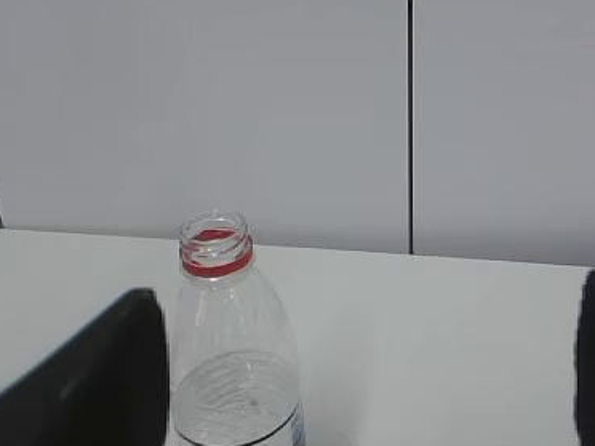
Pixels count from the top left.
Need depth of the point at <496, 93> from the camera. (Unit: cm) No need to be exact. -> 63 cm
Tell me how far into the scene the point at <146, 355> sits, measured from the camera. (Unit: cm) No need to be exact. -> 12 cm
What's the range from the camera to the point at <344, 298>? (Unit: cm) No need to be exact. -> 67 cm
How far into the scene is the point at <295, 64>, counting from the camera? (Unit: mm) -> 658 mm
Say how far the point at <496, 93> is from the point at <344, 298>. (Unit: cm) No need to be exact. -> 21 cm
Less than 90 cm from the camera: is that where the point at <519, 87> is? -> yes
